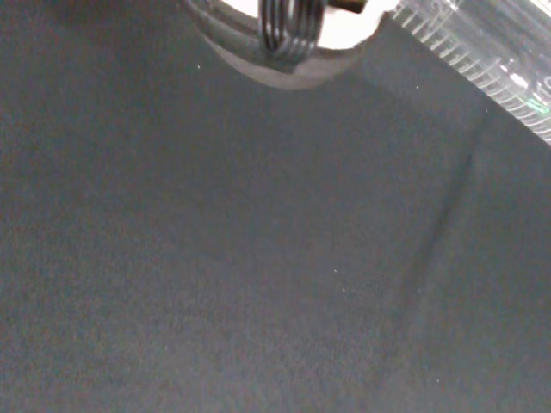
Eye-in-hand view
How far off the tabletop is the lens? about 291 mm
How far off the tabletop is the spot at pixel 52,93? about 0 mm
